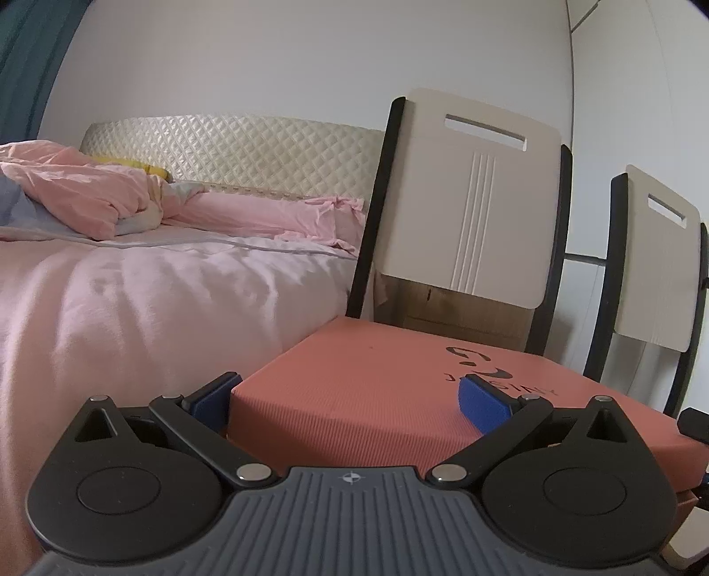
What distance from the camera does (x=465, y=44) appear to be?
3.830 feet

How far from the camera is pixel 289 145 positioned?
122.1 centimetres

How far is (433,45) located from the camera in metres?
1.190

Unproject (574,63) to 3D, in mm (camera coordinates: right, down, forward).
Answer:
(1128, -1199, 1080)

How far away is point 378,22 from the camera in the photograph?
119.6 cm

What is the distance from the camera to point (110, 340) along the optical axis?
0.397 ft

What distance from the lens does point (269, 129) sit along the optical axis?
122.6cm

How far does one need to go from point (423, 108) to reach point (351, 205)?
68.1 cm

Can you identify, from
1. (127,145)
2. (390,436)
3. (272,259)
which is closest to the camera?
(390,436)

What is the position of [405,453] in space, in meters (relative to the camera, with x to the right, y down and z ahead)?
(0.019, 0.057, 0.113)

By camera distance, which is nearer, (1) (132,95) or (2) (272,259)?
(2) (272,259)

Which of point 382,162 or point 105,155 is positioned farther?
point 105,155

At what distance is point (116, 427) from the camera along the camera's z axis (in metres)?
0.066

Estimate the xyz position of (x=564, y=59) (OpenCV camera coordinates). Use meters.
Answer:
(1.078, -1.219, 1.095)

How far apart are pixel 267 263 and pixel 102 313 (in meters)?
0.281

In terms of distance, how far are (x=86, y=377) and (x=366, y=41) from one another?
5.515ft

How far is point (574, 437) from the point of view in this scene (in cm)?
6.5

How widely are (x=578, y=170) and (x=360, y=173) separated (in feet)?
3.173

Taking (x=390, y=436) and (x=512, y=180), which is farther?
(x=512, y=180)

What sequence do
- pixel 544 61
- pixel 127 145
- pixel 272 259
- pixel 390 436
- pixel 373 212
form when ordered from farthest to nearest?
pixel 127 145, pixel 544 61, pixel 373 212, pixel 272 259, pixel 390 436

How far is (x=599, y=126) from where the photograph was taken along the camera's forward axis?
0.942m

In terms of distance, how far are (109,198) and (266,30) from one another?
1.420 metres

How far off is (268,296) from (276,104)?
1.374 meters
